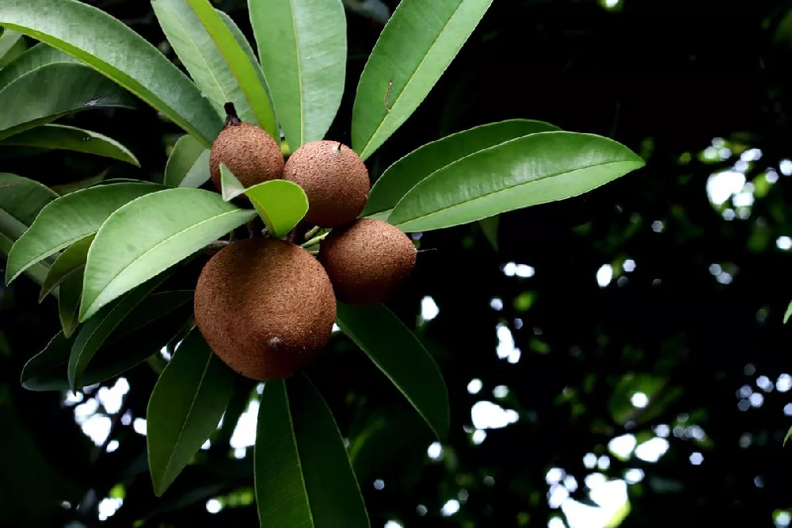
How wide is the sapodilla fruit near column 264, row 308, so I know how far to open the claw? 58 mm
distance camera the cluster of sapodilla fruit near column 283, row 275 439 mm
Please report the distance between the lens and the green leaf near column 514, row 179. 486 mm
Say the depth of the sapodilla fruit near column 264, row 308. 431 mm
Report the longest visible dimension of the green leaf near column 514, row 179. 113 mm
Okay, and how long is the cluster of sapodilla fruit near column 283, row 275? 104 mm
